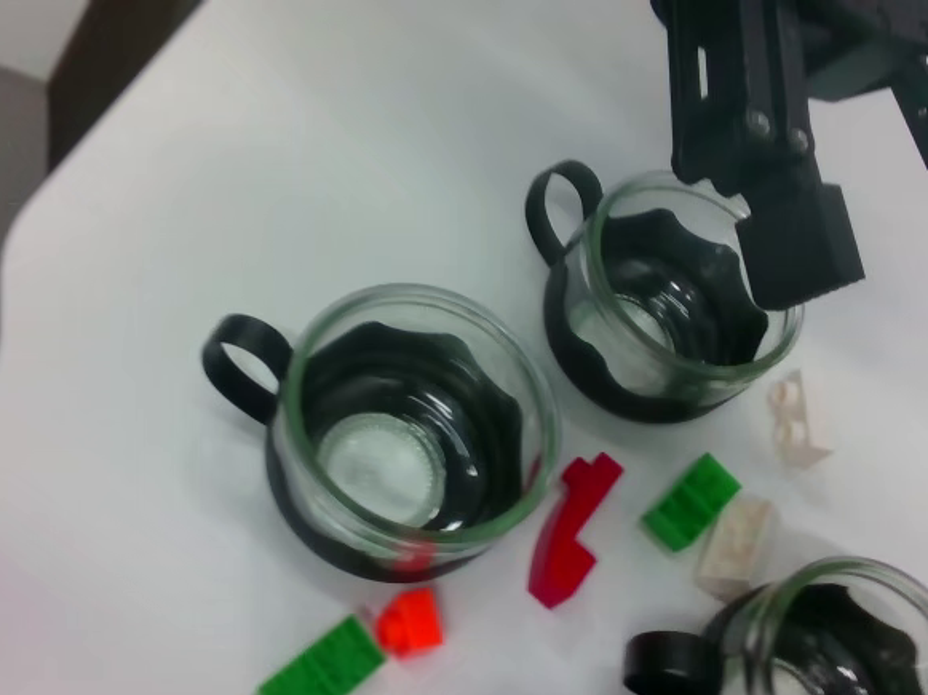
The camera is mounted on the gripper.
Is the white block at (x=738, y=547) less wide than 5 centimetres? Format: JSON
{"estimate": true}
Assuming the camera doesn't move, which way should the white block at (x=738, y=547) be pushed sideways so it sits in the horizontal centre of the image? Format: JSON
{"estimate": "left"}
